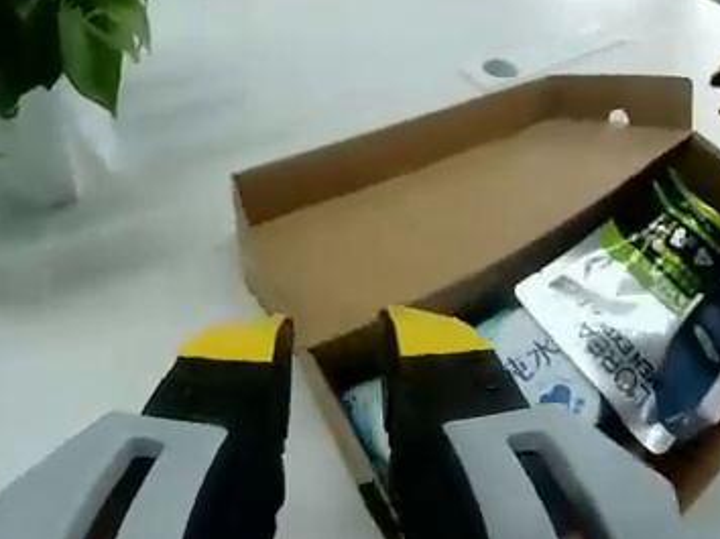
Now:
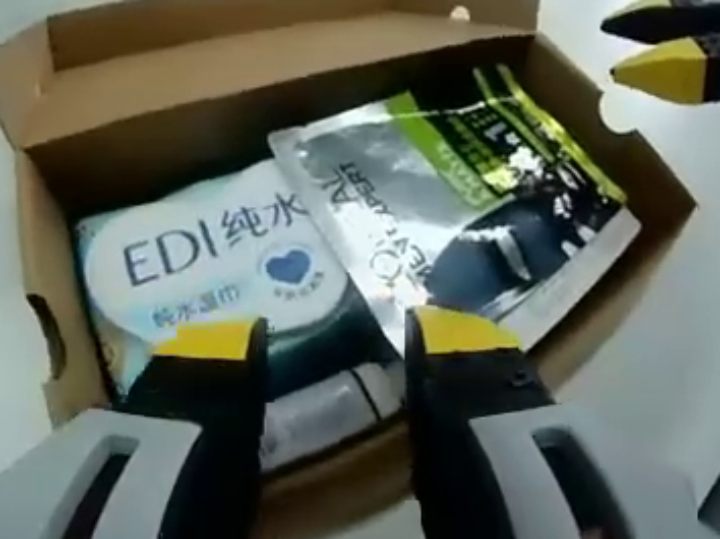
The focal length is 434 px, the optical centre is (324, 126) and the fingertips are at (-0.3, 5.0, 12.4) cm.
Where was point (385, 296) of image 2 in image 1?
[629, 405]
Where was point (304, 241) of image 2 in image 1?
[563, 375]
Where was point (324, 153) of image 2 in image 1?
[563, 295]
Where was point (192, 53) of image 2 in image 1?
[380, 197]
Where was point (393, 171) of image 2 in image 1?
[617, 299]
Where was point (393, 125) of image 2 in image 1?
[609, 256]
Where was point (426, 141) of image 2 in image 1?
[635, 265]
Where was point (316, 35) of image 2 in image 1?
[494, 163]
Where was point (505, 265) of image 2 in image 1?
[703, 355]
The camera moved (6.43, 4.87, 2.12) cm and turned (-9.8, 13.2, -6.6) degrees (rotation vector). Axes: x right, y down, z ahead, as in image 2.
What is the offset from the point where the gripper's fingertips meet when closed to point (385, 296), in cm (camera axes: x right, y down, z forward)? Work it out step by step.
Match in image 1: (629, 405)
Lens distortion: too large to triangulate
Depth by eye: about 14.9 cm
Right of the camera: about 2.3 cm
Down from the camera: about 6.3 cm
From the fingertips = (right, down, depth) - fingertips = (2.3, 6.3, 14.9) - (-0.3, 5.0, 12.4) = (2.6, 1.3, 2.5) cm
Is that point where the fingertips would close? no
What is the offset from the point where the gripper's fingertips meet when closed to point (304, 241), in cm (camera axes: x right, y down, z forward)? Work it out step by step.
Match in image 1: (563, 375)
Lens distortion: too large to triangulate
Depth by eye: about 16.3 cm
Right of the camera = (x - centre x) * depth / focal length = (304 - 324) * 16.3 / 434 = -0.8 cm
Down from the camera = (y - centre y) * depth / focal length = (241 - 126) * 16.3 / 434 = 4.3 cm
From the fingertips = (right, down, depth) - fingertips = (-0.8, 4.3, 16.3) - (-0.3, 5.0, 12.4) = (-0.5, -0.7, 3.9) cm
Is that point where the fingertips would close? no
